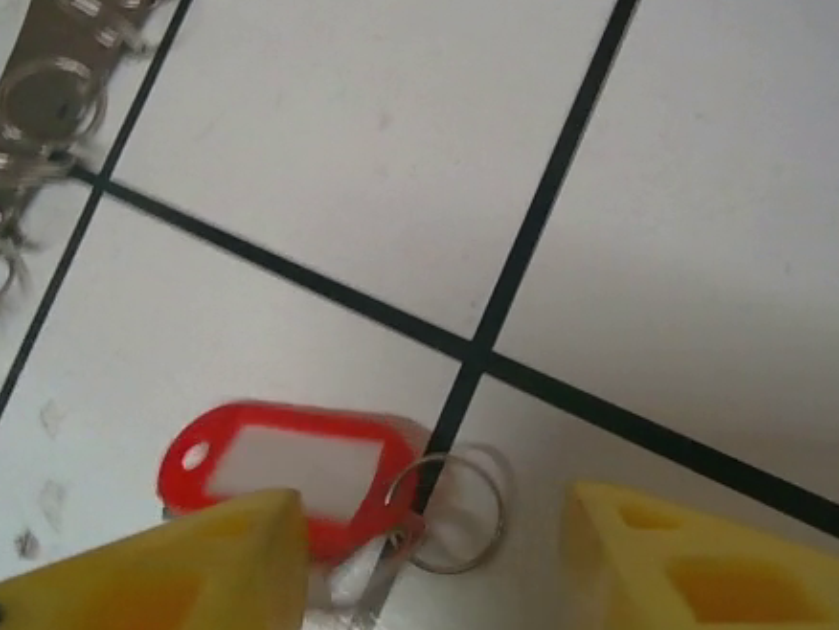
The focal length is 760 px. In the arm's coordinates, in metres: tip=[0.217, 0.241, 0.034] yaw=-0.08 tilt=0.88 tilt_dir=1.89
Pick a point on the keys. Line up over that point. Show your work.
Keys: at (286, 462)
Where the gripper would land: (502, 520)
Error right in the image ~ -0.039 m
Error up in the image ~ 0.010 m
Image right, in the arm's axes = (cos(yaw), sin(yaw)) = (cos(-0.08), sin(-0.08)) = (0.997, -0.080)
Image up, in the arm's axes = (-sin(yaw), cos(yaw)) = (0.080, 0.997)
Move = error right * image right + error up * image up = -0.039 * (0.997, -0.080) + 0.010 * (0.080, 0.997) = (-0.038, 0.013) m
Goal = tip + move = (0.217, 0.241) + (-0.038, 0.013) = (0.179, 0.254) m
Length of the move = sqrt((-0.038)**2 + 0.013**2) = 0.040 m
Lined up to begin with (within 0.02 m)? 0.040 >= 0.02, so no
